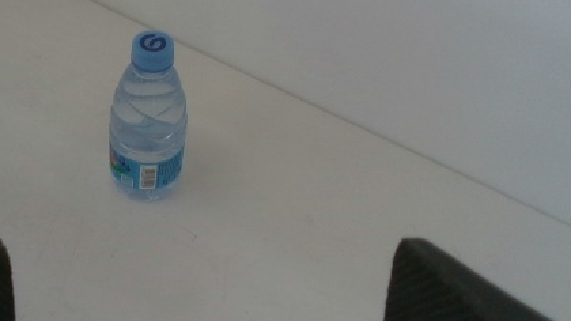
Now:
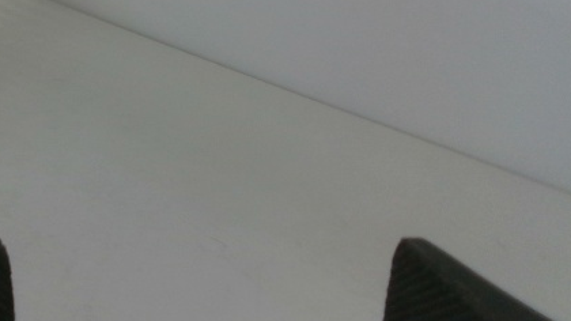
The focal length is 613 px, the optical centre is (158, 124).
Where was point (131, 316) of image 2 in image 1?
[98, 298]
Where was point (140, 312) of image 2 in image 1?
[107, 294]
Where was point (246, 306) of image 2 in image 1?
[209, 293]
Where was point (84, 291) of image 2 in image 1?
[54, 272]
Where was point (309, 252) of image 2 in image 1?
[272, 243]
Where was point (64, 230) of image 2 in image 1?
[36, 210]
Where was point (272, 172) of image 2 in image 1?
[242, 162]
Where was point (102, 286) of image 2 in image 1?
[72, 267]
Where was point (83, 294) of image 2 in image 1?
[53, 274]
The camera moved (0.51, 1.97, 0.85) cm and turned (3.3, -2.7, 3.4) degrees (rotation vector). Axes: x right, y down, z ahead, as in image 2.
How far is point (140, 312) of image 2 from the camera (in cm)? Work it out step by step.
In image 1: (107, 294)
Lens distortion: small
Corrected for the turn = (107, 294) rotated by (-3.3, 2.7, -3.4) degrees = (147, 334)
Parallax in y = 334 - 312 = 22 px
Pixels from centre = 334 - 124 = 210 px
Depth = (focal length * move down - pixels from centre * move ahead) / parallax = (613 * 1.97 - 210 * 0.85) / 22 = (1207.61 - 178.5) / 22 = 1029.11 / 22 = 46.8 cm
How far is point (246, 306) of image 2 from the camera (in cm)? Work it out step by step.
In image 1: (209, 293)
Lens distortion: small
Corrected for the turn = (209, 293) rotated by (-3.3, 2.7, -3.4) degrees = (251, 328)
Parallax in y = 328 - 306 = 22 px
Pixels from centre = 328 - 124 = 204 px
Depth = (focal length * move down - pixels from centre * move ahead) / parallax = (613 * 1.97 - 204 * 0.85) / 22 = (1207.61 - 173.4) / 22 = 1034.21 / 22 = 47.0 cm
